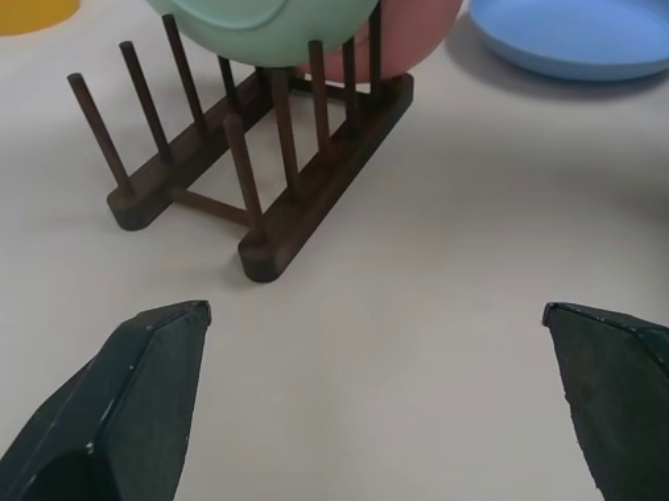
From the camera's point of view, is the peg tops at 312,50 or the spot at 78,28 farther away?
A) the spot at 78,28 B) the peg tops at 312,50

A

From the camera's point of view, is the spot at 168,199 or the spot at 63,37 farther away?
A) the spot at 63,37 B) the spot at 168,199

A

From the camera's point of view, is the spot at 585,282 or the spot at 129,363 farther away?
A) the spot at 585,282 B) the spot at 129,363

A

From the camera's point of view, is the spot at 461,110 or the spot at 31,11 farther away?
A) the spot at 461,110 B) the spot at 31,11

B

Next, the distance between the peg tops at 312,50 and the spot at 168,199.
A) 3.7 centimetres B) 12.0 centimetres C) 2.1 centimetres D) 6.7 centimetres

B

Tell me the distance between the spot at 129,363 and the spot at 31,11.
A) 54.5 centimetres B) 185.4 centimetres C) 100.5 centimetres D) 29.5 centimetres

A

